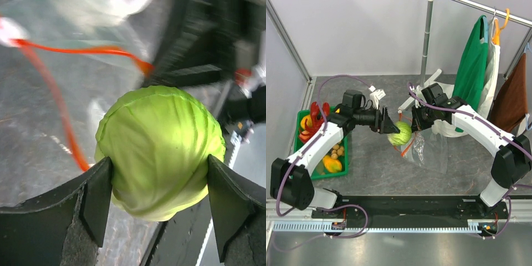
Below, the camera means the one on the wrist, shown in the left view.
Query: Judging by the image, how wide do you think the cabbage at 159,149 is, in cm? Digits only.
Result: 7.5
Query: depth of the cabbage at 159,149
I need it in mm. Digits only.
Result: 126
